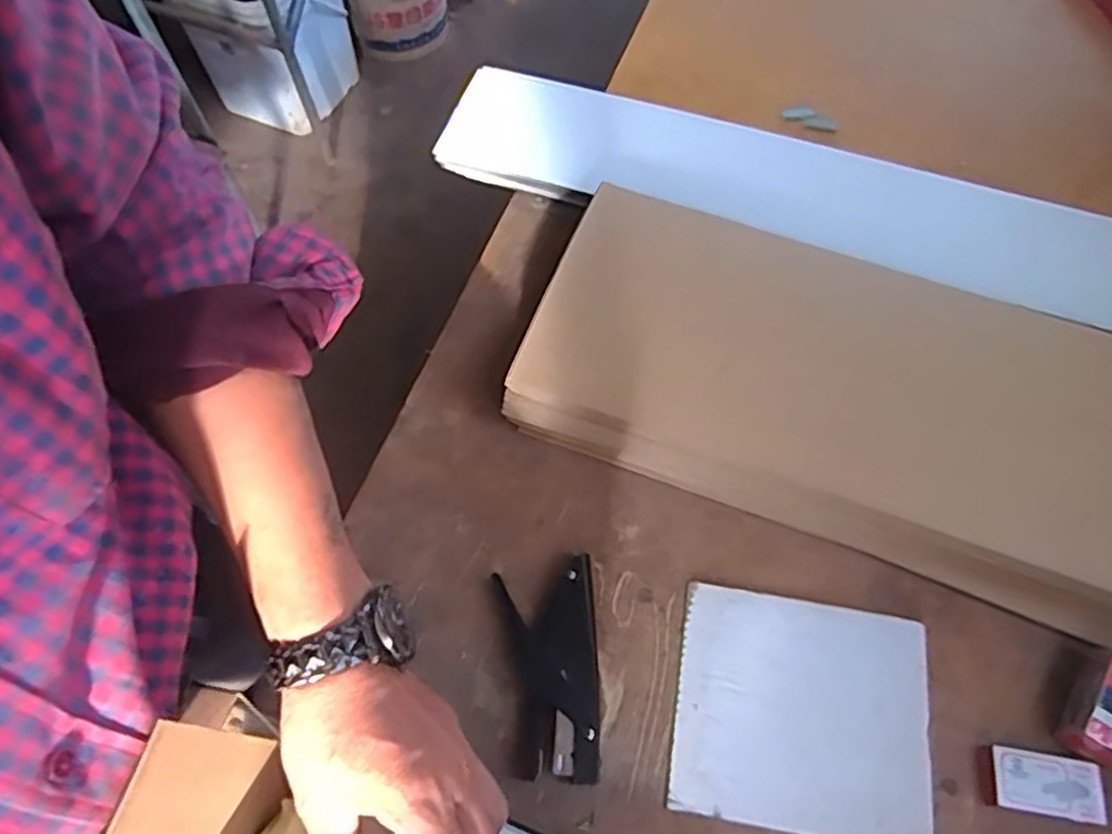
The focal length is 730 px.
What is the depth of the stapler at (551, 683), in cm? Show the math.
Opposite edges: (568, 557), (594, 784)
True size ≈ 16.4 cm
Size in the image = sqrt((594 - 568)^2 + (784 - 557)^2) = 228 px
Depth = focal length * true size / size in the image = 730 * 16.4 / 228 = 52.5 cm
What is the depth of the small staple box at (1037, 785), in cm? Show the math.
Opposite edges: (982, 773), (1104, 796)
True size ≈ 8.5 cm
Size in the image = sqrt((1104 - 982)^2 + (796 - 773)^2) = 124 px
Depth = focal length * true size / size in the image = 730 * 8.5 / 124 = 50.0 cm
